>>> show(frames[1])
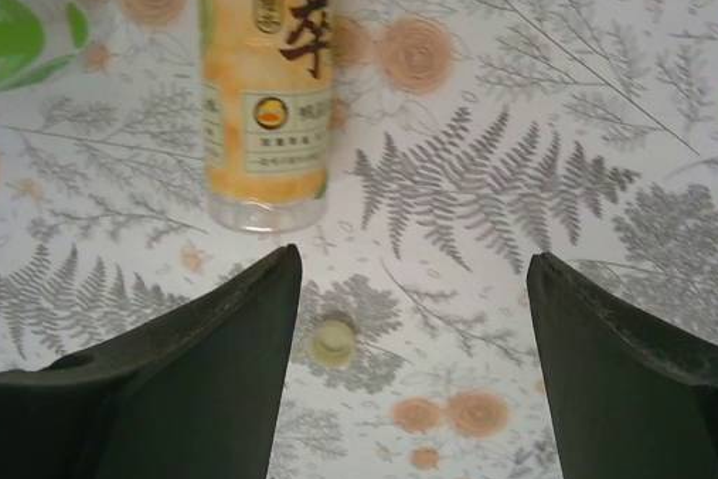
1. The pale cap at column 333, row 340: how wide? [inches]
About 1.1 in across.
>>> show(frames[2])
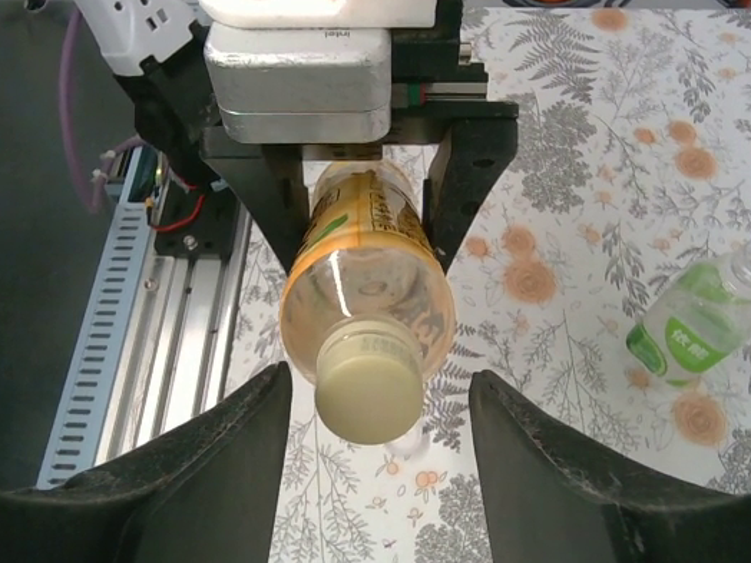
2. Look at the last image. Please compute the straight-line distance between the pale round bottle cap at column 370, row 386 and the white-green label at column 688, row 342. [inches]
It comes to 12.2 in.
